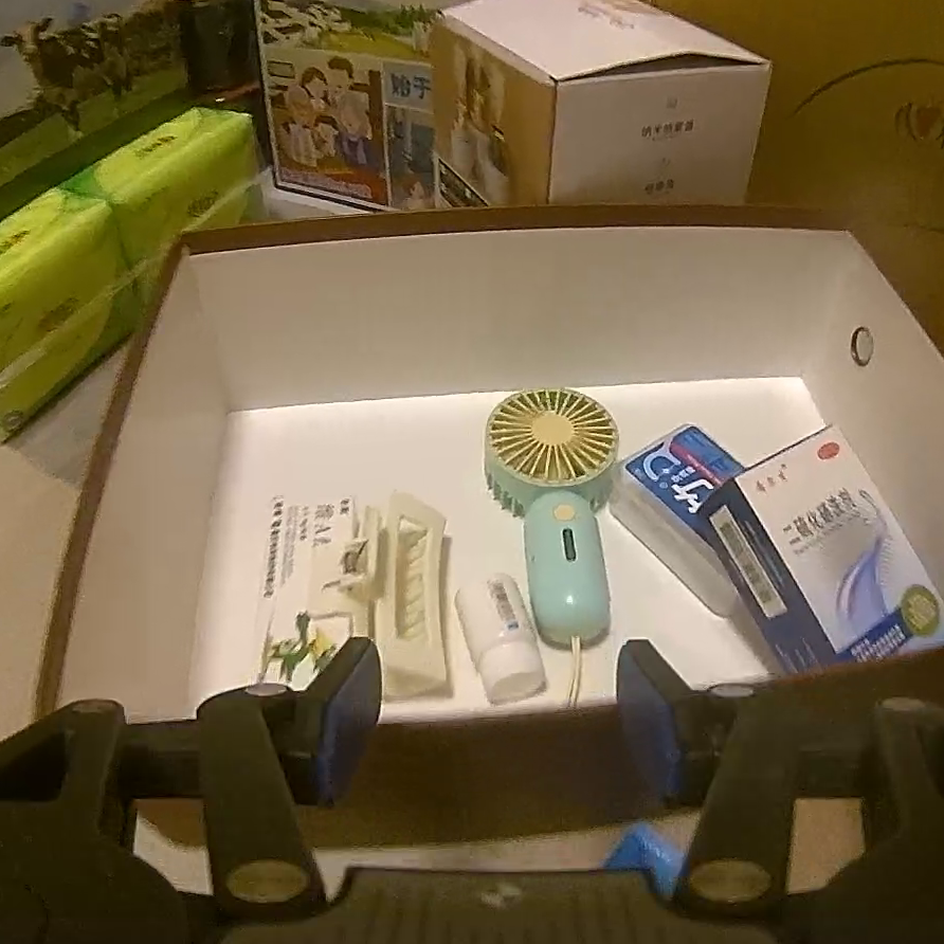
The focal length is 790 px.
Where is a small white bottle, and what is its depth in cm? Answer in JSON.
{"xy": [506, 640], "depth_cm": 30.3}
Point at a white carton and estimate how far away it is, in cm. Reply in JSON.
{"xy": [628, 101], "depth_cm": 32.9}
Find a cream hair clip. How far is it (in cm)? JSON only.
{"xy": [416, 587], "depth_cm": 31.8}
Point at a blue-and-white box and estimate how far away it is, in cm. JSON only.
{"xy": [675, 482], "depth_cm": 35.1}
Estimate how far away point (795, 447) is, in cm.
30.2
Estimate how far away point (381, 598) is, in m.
0.304
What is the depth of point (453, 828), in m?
0.253
